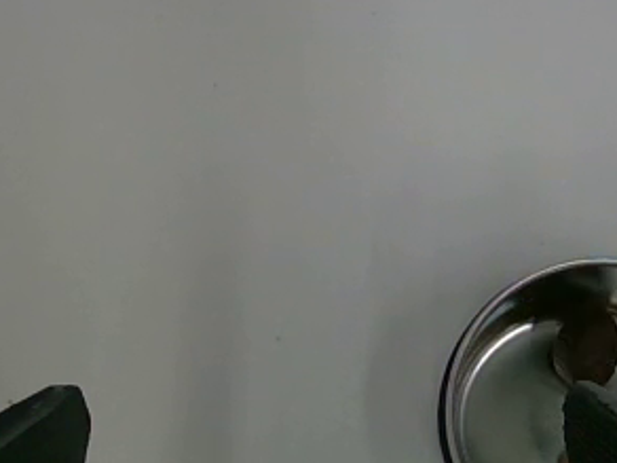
<question>Could you estimate how far point (298,64) is from the camera? Answer in a sentence.</question>
<answer>The distance between the lens and point (298,64) is 41.1 centimeters.</answer>
<question>Find the depth of the steel bowl near (476,394). Answer in a sentence.</question>
<answer>As far as I can tell, the steel bowl near (476,394) is 34.7 centimeters from the camera.</answer>
<question>How far off is point (558,402) from whoever took this picture? Answer in a sentence.</question>
<answer>Point (558,402) appears at a camera distance of 34.5 centimeters.</answer>
<question>Determine the distance from the steel bowl near (476,394) to point (558,402). Answer in a sentence.</question>
<answer>The vector from the steel bowl near (476,394) to point (558,402) has a length of 3.5 centimeters.</answer>
<question>Estimate the real-world distance between point (47,406) and point (127,220). Answer in a sentence.</question>
<answer>Point (47,406) and point (127,220) are 26.5 centimeters apart.</answer>
<question>Let me know the depth of point (170,157). Answer in a sentence.</question>
<answer>Seen from the camera, point (170,157) lies at a depth of 40.1 centimeters.</answer>
<question>How do point (127,220) and point (47,406) compare, which is closer to the camera? Answer in a sentence.</question>
<answer>In this photo, of point (127,220) and point (47,406), the one closer to the camera is point (47,406).</answer>
